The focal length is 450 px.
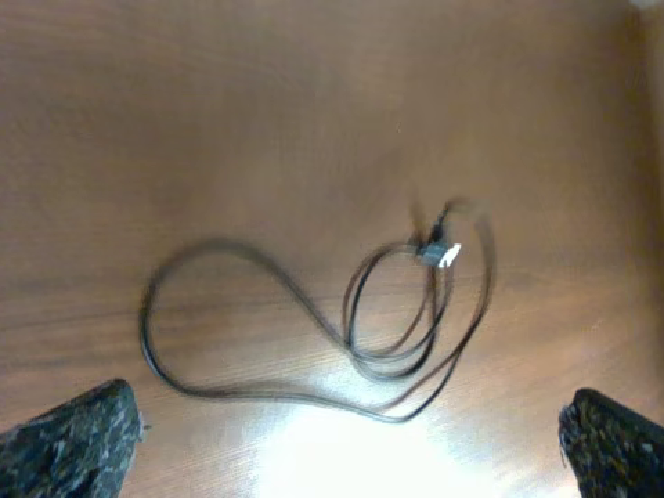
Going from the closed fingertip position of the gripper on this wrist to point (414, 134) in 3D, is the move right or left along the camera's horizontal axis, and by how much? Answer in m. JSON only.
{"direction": "right", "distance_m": 0.060}

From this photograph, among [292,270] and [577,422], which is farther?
[292,270]

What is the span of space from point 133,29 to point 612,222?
53.3cm

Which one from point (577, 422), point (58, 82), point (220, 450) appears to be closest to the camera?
point (577, 422)

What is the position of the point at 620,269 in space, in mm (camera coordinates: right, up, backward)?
(356, -25, -528)

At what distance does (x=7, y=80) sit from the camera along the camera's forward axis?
8.36 inches

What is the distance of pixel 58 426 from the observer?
74 millimetres

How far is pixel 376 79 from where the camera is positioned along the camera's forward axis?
33.0 cm

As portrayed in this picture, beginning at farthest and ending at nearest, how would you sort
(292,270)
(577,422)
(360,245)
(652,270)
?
(652,270) > (360,245) > (292,270) > (577,422)

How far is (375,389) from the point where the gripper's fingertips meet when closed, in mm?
233

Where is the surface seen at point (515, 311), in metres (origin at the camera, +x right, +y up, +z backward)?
(0.172, -0.059, -0.409)

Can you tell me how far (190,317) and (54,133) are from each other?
0.111 metres

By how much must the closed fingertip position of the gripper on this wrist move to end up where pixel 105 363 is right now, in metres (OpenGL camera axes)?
(-0.116, -0.022, -0.132)

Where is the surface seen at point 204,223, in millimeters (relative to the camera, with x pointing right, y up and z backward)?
(-71, 14, -257)

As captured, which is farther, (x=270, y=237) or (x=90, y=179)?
(x=270, y=237)

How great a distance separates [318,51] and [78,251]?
7.61 inches

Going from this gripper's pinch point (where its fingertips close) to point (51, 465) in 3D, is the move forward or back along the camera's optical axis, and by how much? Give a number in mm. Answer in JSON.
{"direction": "back", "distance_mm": 24}

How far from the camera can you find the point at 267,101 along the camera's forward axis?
0.282 m

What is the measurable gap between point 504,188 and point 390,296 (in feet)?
0.553

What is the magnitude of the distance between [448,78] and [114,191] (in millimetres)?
277

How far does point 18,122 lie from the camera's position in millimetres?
214

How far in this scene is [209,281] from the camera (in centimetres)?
25.7

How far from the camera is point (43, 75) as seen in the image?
219 millimetres

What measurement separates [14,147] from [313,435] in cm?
22.5

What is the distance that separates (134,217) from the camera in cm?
23.8

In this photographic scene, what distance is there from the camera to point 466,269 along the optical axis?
374 millimetres

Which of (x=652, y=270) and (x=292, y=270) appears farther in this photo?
(x=652, y=270)
